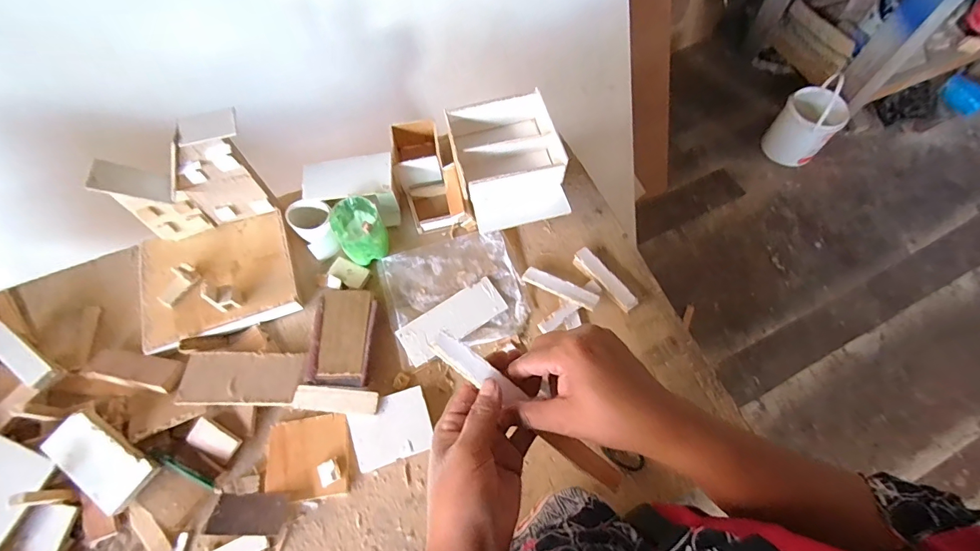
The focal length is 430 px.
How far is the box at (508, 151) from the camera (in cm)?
55.8
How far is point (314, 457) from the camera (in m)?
0.434
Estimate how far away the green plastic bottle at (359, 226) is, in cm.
51.8
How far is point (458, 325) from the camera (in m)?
0.503
